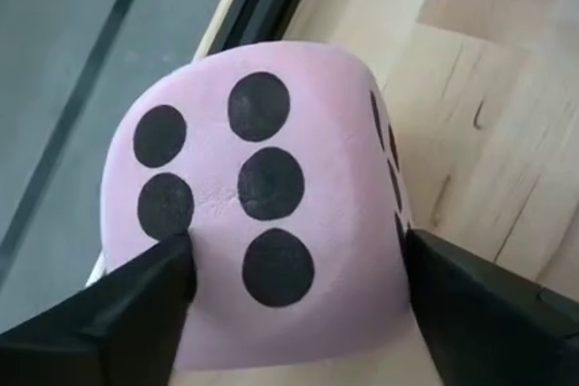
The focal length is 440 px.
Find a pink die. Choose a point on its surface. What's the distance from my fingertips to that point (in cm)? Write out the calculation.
Where the fingertips would meet: pixel (302, 248), depth ≈ 11.0 cm
Pink die: pixel (253, 160), depth ≈ 10.2 cm
Ahead = object depth − fingertip depth = 10.2 − 11.0 = -0.8 cm
Right of the fingertips ≈ -1.2 cm
Down from the fingertips ≈ -2.2 cm
Straight-line distance = √(ahead² + right² + down²) = √((-0.8)² + (-1.2)² + (-2.2)²) = 2.6 cm
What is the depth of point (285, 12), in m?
0.175
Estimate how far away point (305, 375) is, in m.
0.153
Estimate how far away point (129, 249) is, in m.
0.109
